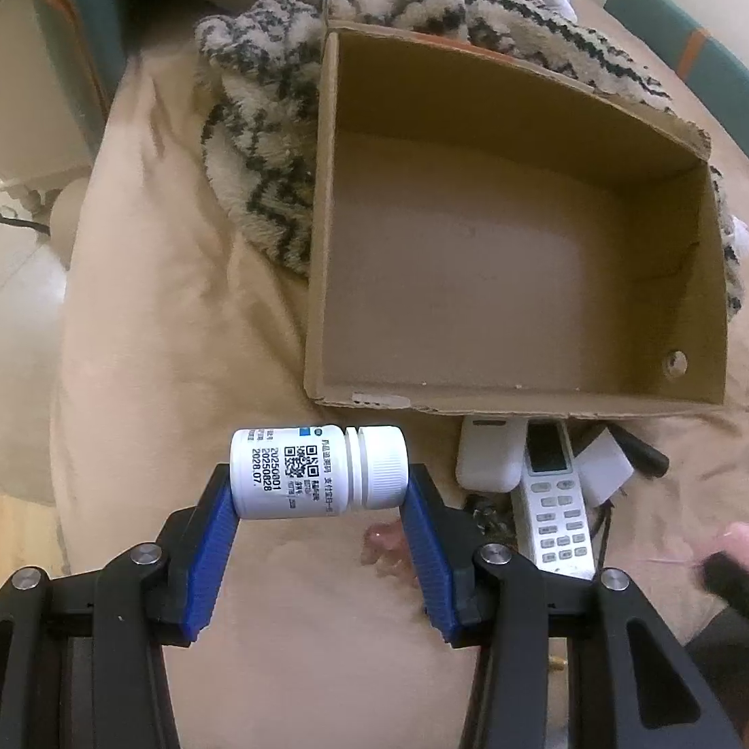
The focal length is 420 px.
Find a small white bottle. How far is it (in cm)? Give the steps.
Pixel: (303, 470)
Opposite edges: (231, 475), (407, 467)
Apparent span = sqrt((407 - 231)^2 + (475 - 467)^2) = 176 px
True span ≈ 4.7 cm
Distance = focal length * true span / apparent span = 420 * 4.7 / 176 = 11.2 cm
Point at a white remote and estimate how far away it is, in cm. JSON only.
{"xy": [549, 507], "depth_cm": 21.3}
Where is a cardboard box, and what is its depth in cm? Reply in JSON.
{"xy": [519, 237], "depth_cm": 27.2}
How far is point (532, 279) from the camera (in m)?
0.272
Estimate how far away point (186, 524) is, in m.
0.090
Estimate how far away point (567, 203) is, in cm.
27.4
